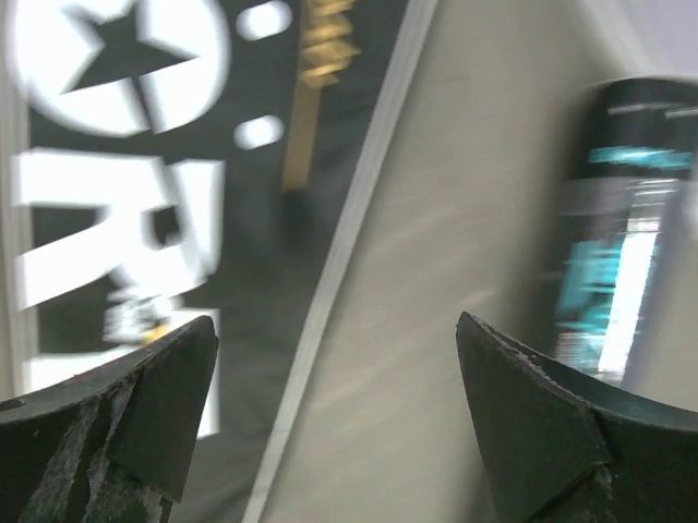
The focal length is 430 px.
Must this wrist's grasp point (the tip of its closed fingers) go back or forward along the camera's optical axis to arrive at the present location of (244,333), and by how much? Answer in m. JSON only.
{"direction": "forward", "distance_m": 0.115}

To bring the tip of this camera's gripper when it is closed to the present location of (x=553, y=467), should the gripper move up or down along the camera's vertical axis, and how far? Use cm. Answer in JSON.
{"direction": "down", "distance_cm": 2.0}

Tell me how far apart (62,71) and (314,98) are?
13.8 cm

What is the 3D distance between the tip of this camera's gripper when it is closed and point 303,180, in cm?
12.9

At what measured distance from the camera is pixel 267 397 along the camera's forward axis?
27.8 cm

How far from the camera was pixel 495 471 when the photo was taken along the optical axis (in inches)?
4.46

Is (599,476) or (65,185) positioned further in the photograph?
(65,185)

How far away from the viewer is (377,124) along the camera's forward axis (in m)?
0.266

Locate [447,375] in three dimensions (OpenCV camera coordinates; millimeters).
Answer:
(69, 77, 297)

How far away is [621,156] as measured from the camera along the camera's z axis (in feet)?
0.756

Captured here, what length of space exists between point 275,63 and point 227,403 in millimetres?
208

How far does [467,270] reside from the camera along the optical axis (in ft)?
0.938

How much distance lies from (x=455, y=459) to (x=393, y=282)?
0.139 m

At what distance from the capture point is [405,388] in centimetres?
29.6

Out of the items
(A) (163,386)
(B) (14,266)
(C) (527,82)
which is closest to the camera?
(A) (163,386)

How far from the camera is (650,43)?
0.880 ft

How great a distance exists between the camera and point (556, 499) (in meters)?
0.082

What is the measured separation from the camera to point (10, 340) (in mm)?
272

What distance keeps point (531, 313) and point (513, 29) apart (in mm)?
183

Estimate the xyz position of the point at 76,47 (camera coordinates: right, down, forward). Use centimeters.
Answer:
(-14.8, -11.9, 23.0)

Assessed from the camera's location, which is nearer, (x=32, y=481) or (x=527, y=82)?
(x=32, y=481)

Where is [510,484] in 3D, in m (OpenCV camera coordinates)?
(0.040, 0.054, 0.103)

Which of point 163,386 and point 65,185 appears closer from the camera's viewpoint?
point 163,386

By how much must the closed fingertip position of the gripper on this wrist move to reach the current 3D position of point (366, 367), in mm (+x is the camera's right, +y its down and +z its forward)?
(16, 50, 142)

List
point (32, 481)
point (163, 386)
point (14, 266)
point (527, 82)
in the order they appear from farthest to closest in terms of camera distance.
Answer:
point (527, 82)
point (14, 266)
point (163, 386)
point (32, 481)

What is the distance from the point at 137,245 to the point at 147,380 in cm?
17.9

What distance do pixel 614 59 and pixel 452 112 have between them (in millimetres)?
112
